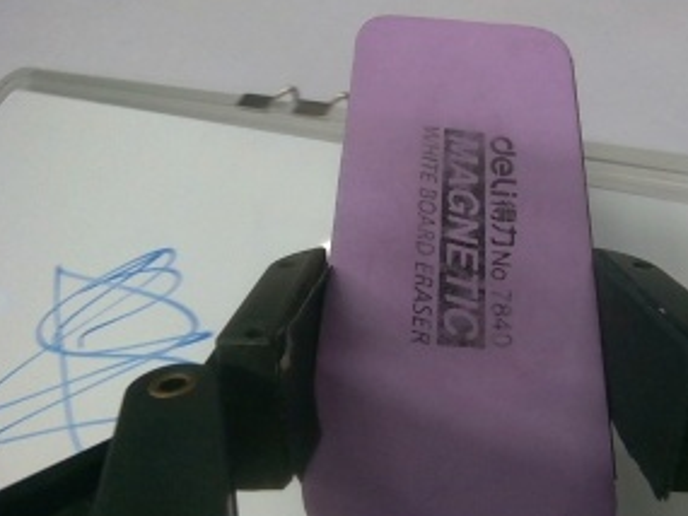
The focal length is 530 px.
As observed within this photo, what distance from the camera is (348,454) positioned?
8.3 centimetres

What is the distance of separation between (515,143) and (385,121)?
0.03m

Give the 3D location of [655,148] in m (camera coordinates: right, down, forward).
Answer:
(0.110, -0.039, 0.174)

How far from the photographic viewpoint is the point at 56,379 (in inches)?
8.66

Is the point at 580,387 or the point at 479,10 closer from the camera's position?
the point at 580,387

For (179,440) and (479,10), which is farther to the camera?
(479,10)

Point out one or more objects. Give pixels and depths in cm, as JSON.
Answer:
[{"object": "scribble", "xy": [92, 333], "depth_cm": 22.4}, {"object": "eraser", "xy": [459, 288], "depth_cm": 8.9}]

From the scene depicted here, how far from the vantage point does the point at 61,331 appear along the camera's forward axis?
0.23 meters

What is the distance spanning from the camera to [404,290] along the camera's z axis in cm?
9.0

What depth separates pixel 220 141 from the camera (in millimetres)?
253

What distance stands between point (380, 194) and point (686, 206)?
0.11 metres

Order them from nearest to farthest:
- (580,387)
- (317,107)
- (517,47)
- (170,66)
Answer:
(580,387) → (517,47) → (317,107) → (170,66)

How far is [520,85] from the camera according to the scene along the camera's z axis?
0.10 m

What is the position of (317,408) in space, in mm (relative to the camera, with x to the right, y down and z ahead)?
(-4, 25, 86)

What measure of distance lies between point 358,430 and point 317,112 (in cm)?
17.5

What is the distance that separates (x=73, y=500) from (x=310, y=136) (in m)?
0.18

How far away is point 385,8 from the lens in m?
0.27

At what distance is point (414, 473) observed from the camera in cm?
8.1
